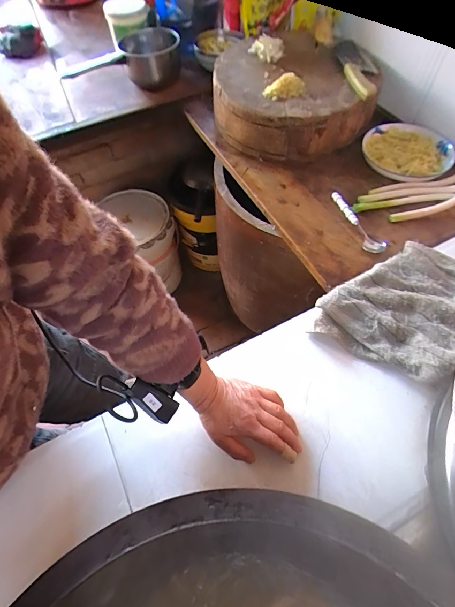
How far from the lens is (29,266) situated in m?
0.244

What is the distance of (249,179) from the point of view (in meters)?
0.704

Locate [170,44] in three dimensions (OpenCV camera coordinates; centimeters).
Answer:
(-14.4, -65.7, 83.1)

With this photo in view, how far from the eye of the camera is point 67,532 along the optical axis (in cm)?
40.7

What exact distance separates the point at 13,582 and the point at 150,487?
0.176m

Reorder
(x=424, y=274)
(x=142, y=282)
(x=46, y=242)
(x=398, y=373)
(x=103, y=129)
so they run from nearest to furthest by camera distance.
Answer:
(x=46, y=242), (x=142, y=282), (x=398, y=373), (x=424, y=274), (x=103, y=129)

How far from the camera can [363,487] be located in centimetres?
41.6

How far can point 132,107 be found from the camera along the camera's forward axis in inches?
33.66

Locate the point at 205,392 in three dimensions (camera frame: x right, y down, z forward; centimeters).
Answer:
(-2.9, 11.7, 43.5)

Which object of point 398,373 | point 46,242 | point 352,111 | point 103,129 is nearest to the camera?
point 46,242

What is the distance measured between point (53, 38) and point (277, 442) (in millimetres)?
1359

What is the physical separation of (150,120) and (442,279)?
38.25 inches

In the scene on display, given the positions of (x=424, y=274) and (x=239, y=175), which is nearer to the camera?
(x=424, y=274)

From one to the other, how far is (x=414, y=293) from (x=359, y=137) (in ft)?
1.359

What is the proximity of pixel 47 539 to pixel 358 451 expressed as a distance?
407mm

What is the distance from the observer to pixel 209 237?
1.152 m

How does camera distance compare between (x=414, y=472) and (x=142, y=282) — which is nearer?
(x=142, y=282)

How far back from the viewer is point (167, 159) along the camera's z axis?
112.3 centimetres

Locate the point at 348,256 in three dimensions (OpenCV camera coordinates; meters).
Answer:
(0.220, -0.085, 0.594)

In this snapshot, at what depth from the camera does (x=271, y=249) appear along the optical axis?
695 millimetres

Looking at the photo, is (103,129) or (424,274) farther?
(103,129)

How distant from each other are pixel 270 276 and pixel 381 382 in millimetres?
372

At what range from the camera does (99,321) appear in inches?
12.70
